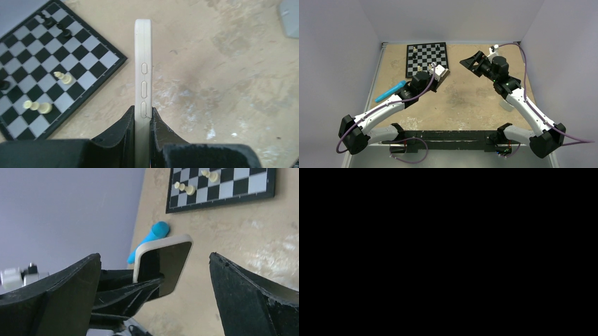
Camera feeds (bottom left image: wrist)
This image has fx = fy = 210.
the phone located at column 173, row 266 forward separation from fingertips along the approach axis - 8.1 cm.
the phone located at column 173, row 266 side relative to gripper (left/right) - Right.
